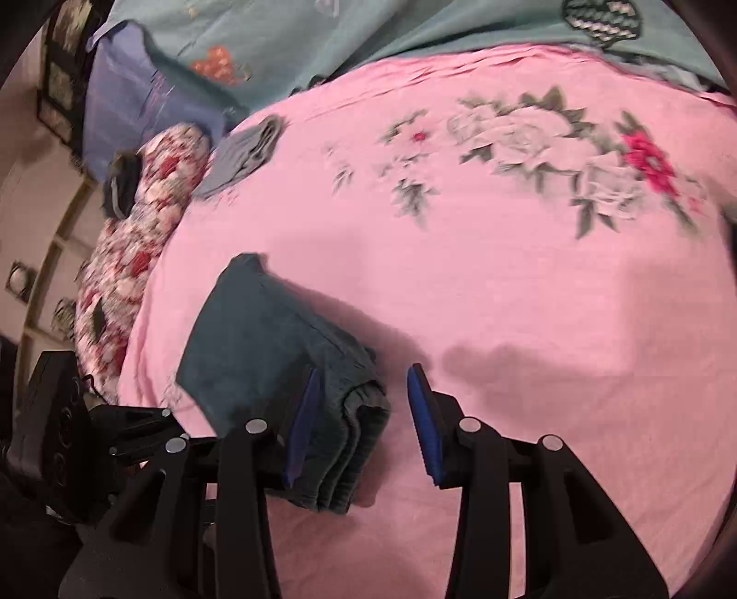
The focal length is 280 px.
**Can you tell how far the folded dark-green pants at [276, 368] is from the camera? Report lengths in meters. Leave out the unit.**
0.232

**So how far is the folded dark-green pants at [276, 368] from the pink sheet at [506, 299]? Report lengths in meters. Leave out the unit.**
0.192

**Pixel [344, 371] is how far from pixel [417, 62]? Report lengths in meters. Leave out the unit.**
0.449

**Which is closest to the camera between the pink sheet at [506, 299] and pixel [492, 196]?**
pink sheet at [506, 299]

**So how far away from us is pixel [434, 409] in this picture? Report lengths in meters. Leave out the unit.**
0.085

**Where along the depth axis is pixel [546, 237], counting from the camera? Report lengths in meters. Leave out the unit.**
0.178

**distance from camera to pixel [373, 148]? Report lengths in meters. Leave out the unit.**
0.313

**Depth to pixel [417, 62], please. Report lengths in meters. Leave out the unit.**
0.316

